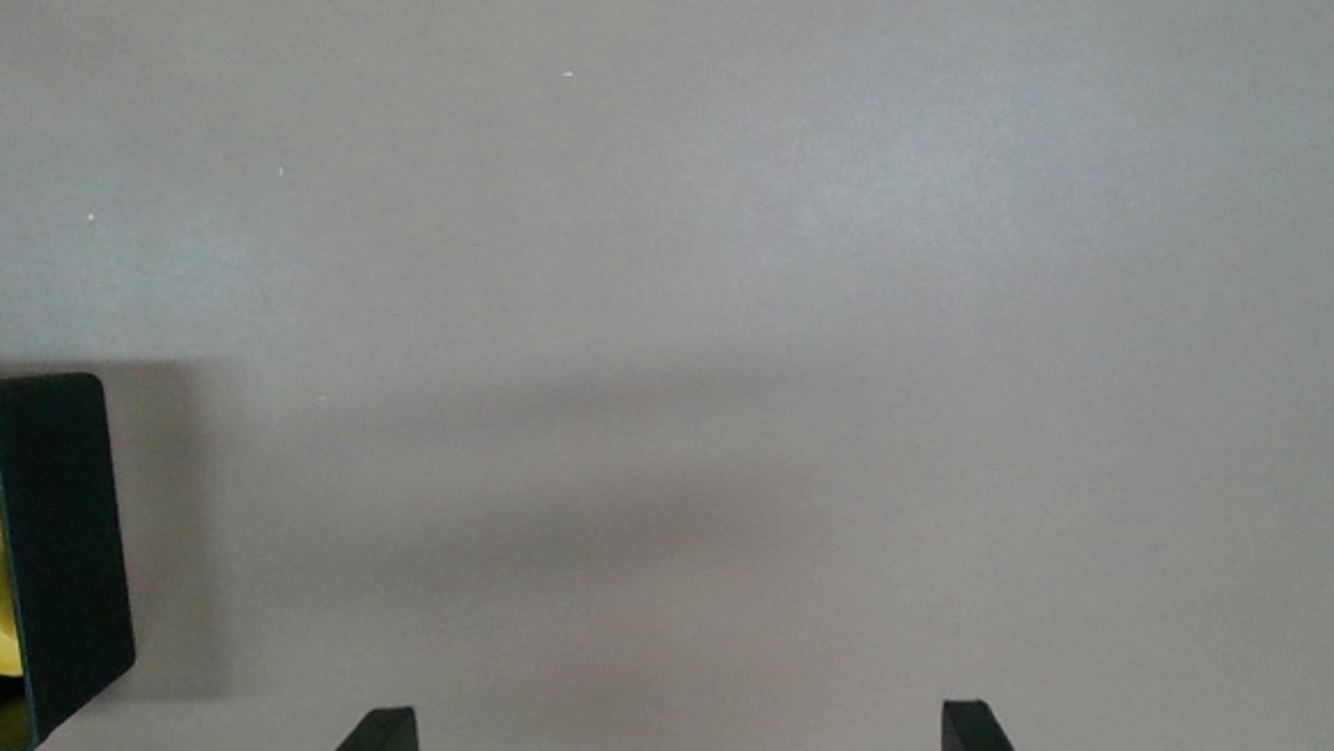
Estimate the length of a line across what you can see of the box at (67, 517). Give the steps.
Physical size ~ 23.2 cm
Edges: (67, 373), (67, 719)
Size in the image = 719 - 373 = 346 px
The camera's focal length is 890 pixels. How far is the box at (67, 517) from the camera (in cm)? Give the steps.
Depth = focal length * physical size / size in the image = 890 * 23.2 / 346 = 59.7 cm
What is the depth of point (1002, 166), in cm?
57.5
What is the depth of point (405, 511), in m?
0.631
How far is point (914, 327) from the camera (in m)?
0.595
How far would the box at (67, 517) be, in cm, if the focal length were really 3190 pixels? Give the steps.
Depth = focal length * physical size / size in the image = 3190 * 23.2 / 346 = 213.9 cm
